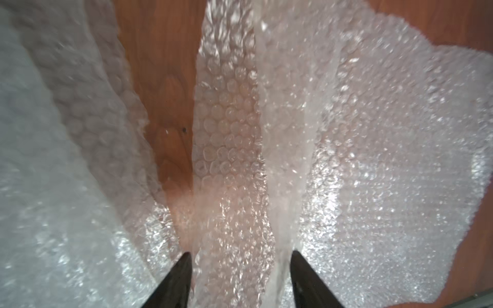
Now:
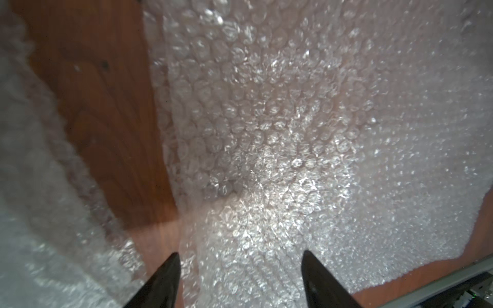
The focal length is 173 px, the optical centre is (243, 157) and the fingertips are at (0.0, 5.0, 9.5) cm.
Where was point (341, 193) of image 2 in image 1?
[322, 211]
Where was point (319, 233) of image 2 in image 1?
[302, 248]
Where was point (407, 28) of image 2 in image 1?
[384, 92]
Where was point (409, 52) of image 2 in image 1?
[386, 109]
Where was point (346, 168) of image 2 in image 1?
[327, 189]
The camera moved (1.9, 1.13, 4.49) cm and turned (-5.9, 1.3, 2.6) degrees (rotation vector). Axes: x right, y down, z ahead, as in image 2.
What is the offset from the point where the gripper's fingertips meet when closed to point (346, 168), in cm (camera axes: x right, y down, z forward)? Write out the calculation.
Match in image 1: (327, 189)
Lens distortion: small, but non-square pixels can throw off triangulation
Estimated depth: about 14.3 cm
Right of the camera = (x - centre x) * depth / focal length = (346 - 243) * 14.3 / 173 = 8.5 cm
Down from the camera = (y - centre y) * depth / focal length = (168 - 157) * 14.3 / 173 = 0.9 cm
Offset = (right, down, depth) - fingertips = (8.5, 0.9, 14.3) - (0.0, 5.0, 9.5) = (8.5, -4.1, 4.8) cm
Would closing now pinch that exact spot? no
